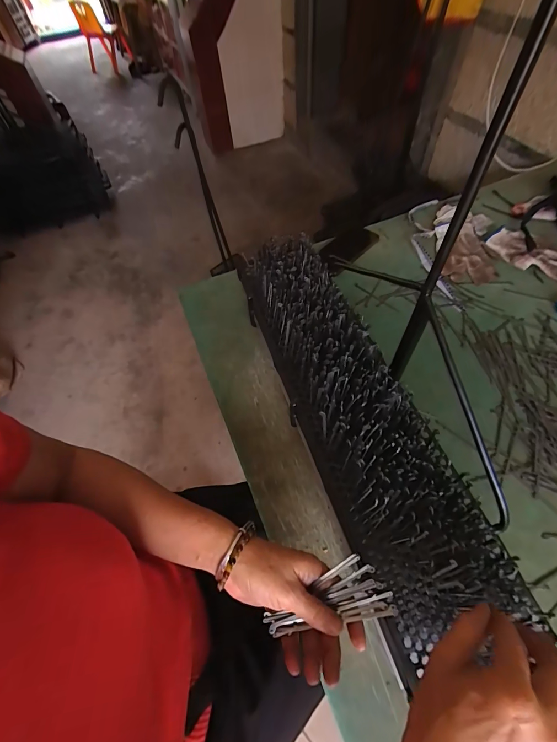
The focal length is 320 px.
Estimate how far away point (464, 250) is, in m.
0.69
